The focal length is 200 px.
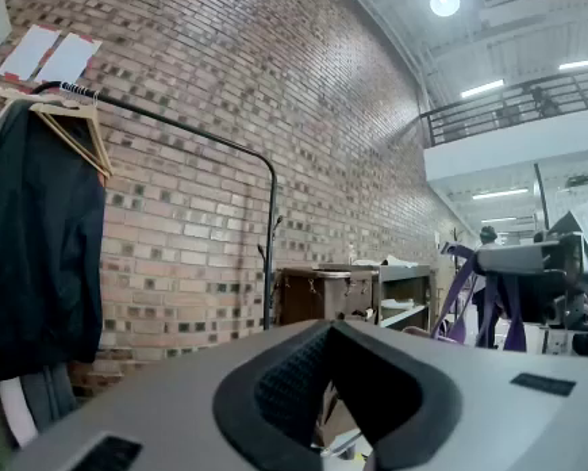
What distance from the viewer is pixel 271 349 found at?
8.7cm

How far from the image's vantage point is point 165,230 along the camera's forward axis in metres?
0.83

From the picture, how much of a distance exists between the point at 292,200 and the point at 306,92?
88.0 centimetres

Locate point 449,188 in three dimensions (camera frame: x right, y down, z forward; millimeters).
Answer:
(3133, -928, 3329)

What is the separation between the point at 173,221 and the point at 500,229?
22.666 ft

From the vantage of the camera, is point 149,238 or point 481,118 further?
point 481,118

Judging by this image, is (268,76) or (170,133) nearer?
(170,133)

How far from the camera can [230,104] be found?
100.0 cm

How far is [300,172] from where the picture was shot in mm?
1296

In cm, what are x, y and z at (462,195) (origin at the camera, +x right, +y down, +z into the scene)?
(396.7, -90.9, 375.4)

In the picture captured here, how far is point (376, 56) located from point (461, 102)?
2.20 m

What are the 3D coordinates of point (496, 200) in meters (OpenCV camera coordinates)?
(4.831, -0.766, 3.406)

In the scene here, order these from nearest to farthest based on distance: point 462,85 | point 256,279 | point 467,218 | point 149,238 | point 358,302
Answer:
point 149,238, point 358,302, point 256,279, point 462,85, point 467,218

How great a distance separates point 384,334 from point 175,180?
39.30 inches

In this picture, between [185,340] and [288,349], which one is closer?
[288,349]

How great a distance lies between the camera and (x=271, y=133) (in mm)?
1161

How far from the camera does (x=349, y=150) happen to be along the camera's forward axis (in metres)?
1.65

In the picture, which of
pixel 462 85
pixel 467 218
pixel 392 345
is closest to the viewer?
pixel 392 345

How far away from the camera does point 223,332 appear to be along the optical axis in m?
0.96

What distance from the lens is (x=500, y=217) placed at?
3.81 metres

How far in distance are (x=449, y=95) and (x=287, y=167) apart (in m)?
5.62

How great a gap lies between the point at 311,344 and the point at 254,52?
161.7 cm

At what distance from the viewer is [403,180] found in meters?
2.39
